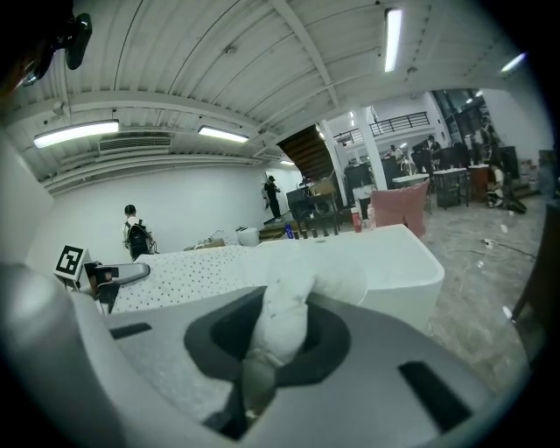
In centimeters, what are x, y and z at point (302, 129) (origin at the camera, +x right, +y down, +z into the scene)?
(75.4, -255.3, 316.5)

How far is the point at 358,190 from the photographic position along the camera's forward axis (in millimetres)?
2267

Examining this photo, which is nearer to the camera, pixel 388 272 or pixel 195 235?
pixel 388 272

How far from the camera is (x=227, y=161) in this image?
3188mm

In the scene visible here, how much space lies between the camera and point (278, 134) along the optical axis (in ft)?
10.060

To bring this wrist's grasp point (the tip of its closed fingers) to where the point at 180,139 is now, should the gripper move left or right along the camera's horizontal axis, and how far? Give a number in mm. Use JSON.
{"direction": "left", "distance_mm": 1857}

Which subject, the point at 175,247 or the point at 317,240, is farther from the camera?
the point at 175,247

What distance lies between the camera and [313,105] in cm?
226.5

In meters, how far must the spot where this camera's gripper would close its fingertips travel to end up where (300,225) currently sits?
3.072

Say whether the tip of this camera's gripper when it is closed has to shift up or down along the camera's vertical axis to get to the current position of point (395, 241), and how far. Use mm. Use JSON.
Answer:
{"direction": "down", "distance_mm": 66}

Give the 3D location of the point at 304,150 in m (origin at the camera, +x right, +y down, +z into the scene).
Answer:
(0.924, -2.208, 3.726)

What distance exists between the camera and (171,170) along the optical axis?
233.6 cm

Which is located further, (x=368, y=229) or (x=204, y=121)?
(x=204, y=121)

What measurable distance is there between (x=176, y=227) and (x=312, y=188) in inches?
127.13

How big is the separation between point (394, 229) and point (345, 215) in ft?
6.975

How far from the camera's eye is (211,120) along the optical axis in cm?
187.3

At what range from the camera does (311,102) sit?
2.168m

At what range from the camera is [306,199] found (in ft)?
9.718

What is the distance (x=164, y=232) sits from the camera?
7.191ft

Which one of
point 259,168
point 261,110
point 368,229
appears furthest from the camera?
point 259,168

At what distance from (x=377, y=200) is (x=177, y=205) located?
3.348 m

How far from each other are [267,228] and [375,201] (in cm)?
302.6

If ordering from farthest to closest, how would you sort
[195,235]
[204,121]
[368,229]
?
[195,235], [204,121], [368,229]

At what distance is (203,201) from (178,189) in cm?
64.9

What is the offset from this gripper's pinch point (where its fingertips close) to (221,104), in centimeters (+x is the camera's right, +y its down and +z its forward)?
(-85.3, -196.5, 152.0)

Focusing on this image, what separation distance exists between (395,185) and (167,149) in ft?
15.247

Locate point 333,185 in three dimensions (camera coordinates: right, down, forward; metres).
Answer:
(1.412, -0.898, 2.948)
